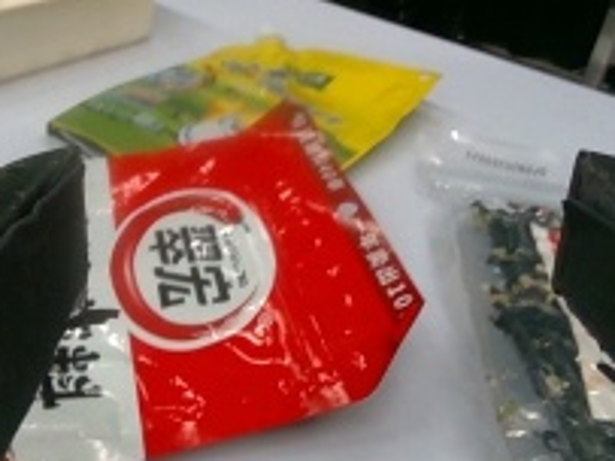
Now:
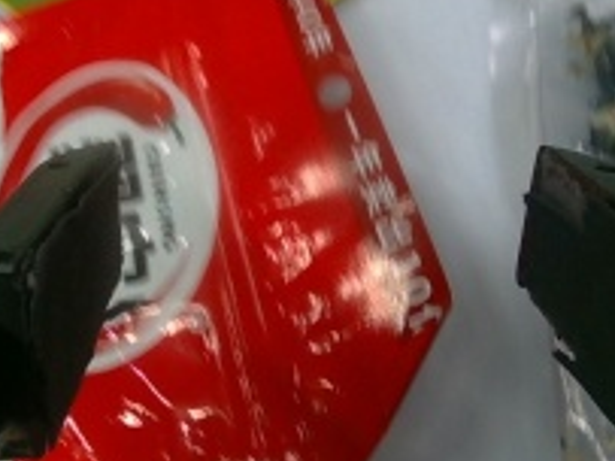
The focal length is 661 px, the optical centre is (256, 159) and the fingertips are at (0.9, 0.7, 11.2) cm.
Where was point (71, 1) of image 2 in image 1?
[165, 151]
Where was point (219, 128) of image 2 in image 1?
[273, 224]
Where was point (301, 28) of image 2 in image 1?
[325, 178]
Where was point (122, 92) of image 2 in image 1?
[204, 202]
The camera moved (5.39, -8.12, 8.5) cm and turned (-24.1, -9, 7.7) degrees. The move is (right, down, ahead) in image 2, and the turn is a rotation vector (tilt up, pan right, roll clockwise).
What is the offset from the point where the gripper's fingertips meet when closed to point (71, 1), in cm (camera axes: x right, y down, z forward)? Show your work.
Same point in image 1: (165, 151)
Lens distortion: small
Corrected for the turn = (165, 151) rotated by (24.1, 9, -7.7) degrees = (247, -138)
Disparity in x = 247 - 71 = 176 px
Pixels from centre = 247 - 256 = -9 px
Depth = (focal length × move right - pixels from centre × move ahead) / disparity = (661 × 5.39 - (-9) × 8.5) / 176 = (3562.79 - (-76.5)) / 176 = 3639.29 / 176 = 20.7 cm
Right of the camera = (x - centre x) × depth / focal length = (71 - 256) × 20.7 / 661 = -5.8 cm
Down from the camera = (y - centre y) × depth / focal length = (1 - 159) × 20.7 / 661 = -4.9 cm
From the fingertips = (right, down, depth) - fingertips = (-5.8, -4.9, 20.7) - (0.9, 0.7, 11.2) = (-6.7, -5.6, 9.5) cm
Is that point where the fingertips would close? no
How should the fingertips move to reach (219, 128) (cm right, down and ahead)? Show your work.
Same point in image 1: (273, 224)
Lens distortion: small
Corrected for the turn = (273, 224) rotated by (24.1, 9, -7.7) degrees = (372, -74)
Disparity in y = -74 - 128 = -202 px
Pixels from centre = -74 - 159 = -233 px
Depth = (focal length × move down - pixels from centre × move ahead) / disparity = (661 × (-8.12) - (-233) × 8.5) / (-202) = (-5367.32 - (-1980.5)) / (-202) = -3386.82 / (-202) = 16.8 cm
Right of the camera = (x - centre x) × depth / focal length = (219 - 256) × 16.8 / 661 = -0.9 cm
Down from the camera = (y - centre y) × depth / focal length = (128 - 159) × 16.8 / 661 = -0.8 cm
From the fingertips = (right, down, depth) - fingertips = (-0.9, -0.8, 16.8) - (0.9, 0.7, 11.2) = (-1.8, -1.5, 5.6) cm
Is that point where the fingertips would close? no
